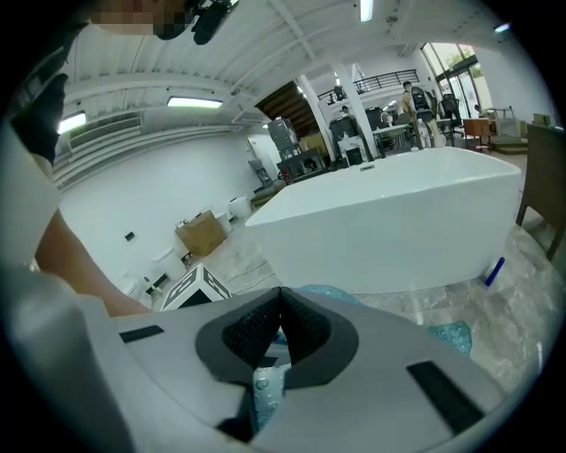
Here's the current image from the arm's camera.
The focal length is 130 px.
[request] Compared with pixel (x=349, y=236), is pixel (x=378, y=122) farther from the camera?
a: Yes
b: No
[reply] a: Yes
[request] is pixel (x=338, y=208) nearer to camera compared to pixel (x=175, y=183)
a: Yes
b: No
[reply] a: Yes
[request] distance camera pixel (x=228, y=130)
a: 6.16 metres
b: 3.55 metres
[reply] b: 3.55 metres
[request] Give me the depth of pixel (x=258, y=114).
a: 3.81 metres
b: 5.36 metres
c: 2.72 metres
[reply] a: 3.81 metres
[request] depth from camera for pixel (x=224, y=121)
a: 2.11 metres
b: 4.84 metres
c: 7.33 metres
d: 3.19 metres
[reply] d: 3.19 metres
